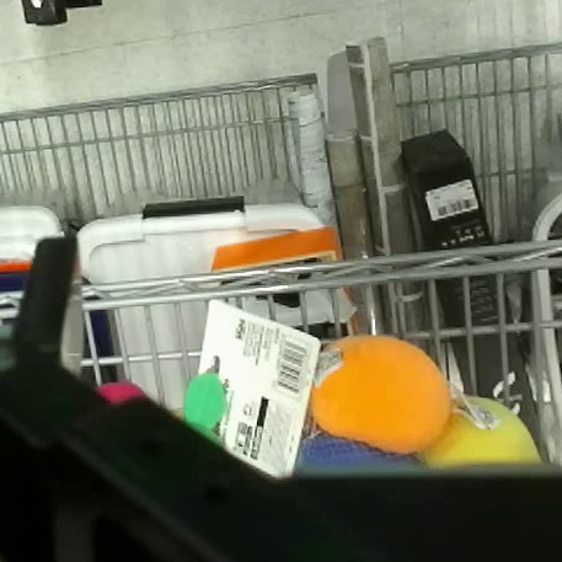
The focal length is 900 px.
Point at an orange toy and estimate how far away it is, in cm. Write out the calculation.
Location: (380, 394)
Opposite edges: (319, 377), (450, 410)
Apparent size = √((450 − 319)² + (410 − 377)²) = 135 px
Real size ≈ 7.8 cm
Distance = focal length × real size ÷ apparent size = 900 × 7.8 ÷ 135 = 52.0 cm
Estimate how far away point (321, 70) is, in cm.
112.4
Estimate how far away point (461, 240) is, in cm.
105.6
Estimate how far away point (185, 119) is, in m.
1.239
